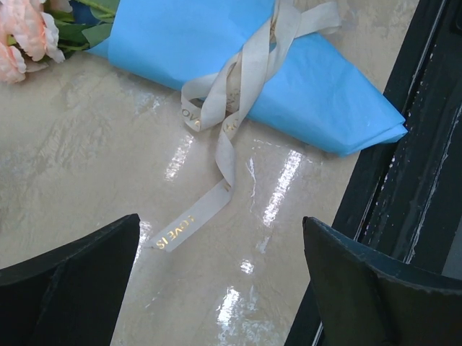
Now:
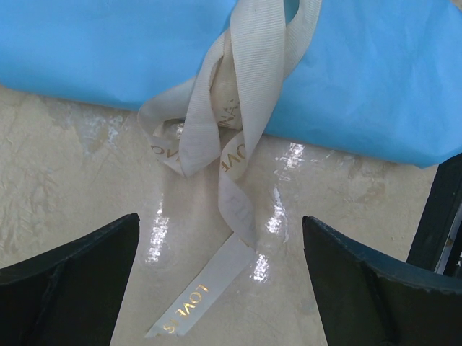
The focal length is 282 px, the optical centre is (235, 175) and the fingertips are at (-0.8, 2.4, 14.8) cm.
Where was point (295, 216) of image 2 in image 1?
[261, 179]
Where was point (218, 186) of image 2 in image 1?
[217, 142]
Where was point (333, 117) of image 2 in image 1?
[288, 109]
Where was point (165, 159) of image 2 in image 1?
[188, 121]
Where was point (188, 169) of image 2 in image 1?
[204, 121]
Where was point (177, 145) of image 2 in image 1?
[199, 110]
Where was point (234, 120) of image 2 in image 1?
[234, 102]
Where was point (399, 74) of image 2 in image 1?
[326, 94]
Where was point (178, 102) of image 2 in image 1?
[206, 84]
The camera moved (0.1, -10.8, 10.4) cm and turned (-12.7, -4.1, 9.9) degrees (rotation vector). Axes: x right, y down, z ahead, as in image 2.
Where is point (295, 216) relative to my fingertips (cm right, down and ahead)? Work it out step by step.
Match in image 1: (261, 179)
Lens distortion: small
Without the rotation = (261, 179) rotated by (12.7, 4.1, -9.9) degrees = (277, 109)
Disparity in y = 109 - 216 = -107 px
Pixels from centre = 109 - 175 = -66 px
Depth = (focal length * move down - pixels from centre * move ahead) / disparity = (282 * (-10.8) - (-66) * 10.4) / (-107) = (-3045.6 - (-686.4)) / (-107) = -2359.2 / (-107) = 22.0 cm
Right of the camera = (x - centre x) * depth / focal length = (295 - 235) * 22.0 / 282 = 4.7 cm
Down from the camera = (y - centre y) * depth / focal length = (216 - 175) * 22.0 / 282 = 3.2 cm
From the fingertips = (right, down, depth) - fingertips = (4.7, 3.2, 22.0) - (-0.8, 2.4, 14.8) = (5.5, 0.8, 7.2) cm
Between the fingers? no
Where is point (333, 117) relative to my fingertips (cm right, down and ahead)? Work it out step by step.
Match in image 1: (288, 109)
Lens distortion: small
Without the rotation = (288, 109) rotated by (12.7, 4.1, -9.9) degrees = (296, 26)
Disparity in y = 26 - 117 = -91 px
Pixels from centre = 26 - 175 = -149 px
Depth = (focal length * move down - pixels from centre * move ahead) / disparity = (282 * (-10.8) - (-149) * 10.4) / (-91) = (-3045.6 - (-1549.6)) / (-91) = -1496 / (-91) = 16.4 cm
Right of the camera = (x - centre x) * depth / focal length = (333 - 235) * 16.4 / 282 = 5.7 cm
Down from the camera = (y - centre y) * depth / focal length = (117 - 175) * 16.4 / 282 = -3.4 cm
From the fingertips = (right, down, depth) - fingertips = (5.7, -3.4, 16.4) - (-0.8, 2.4, 14.8) = (6.5, -5.8, 1.6) cm
Between the fingers? no
